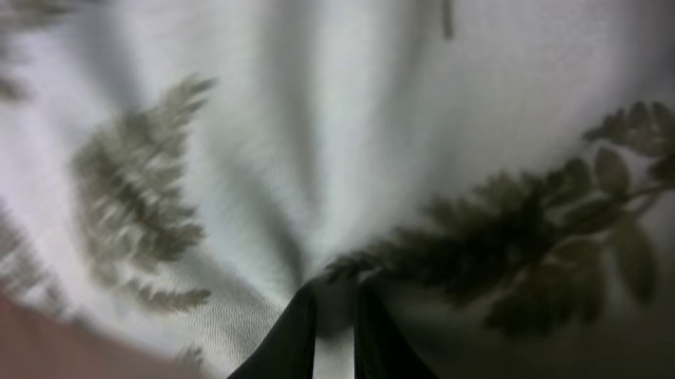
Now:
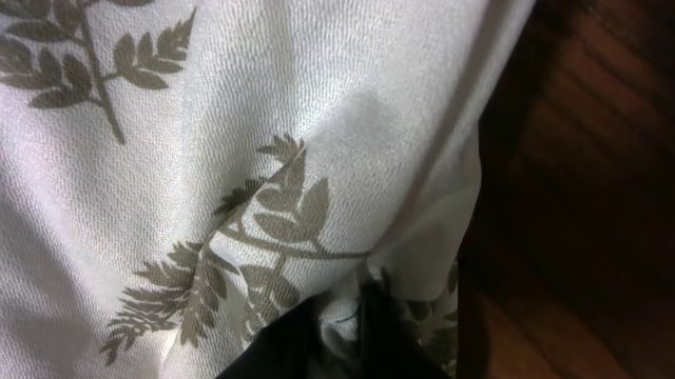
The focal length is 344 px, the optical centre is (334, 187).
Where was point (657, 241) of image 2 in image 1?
out of view
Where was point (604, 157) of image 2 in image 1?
out of view
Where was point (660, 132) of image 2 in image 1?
out of view
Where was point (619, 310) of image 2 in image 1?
out of view
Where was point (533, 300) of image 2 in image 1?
out of view
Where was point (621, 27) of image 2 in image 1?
out of view
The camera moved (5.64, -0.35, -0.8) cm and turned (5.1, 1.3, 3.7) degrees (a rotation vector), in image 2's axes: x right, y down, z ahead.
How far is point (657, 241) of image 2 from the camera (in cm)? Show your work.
Same point in image 1: out of view, so can't triangulate
Estimated depth ≈ 8.8 cm
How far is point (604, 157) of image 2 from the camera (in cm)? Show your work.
Same point in image 1: out of view, so can't triangulate
Estimated depth ≈ 8.8 cm
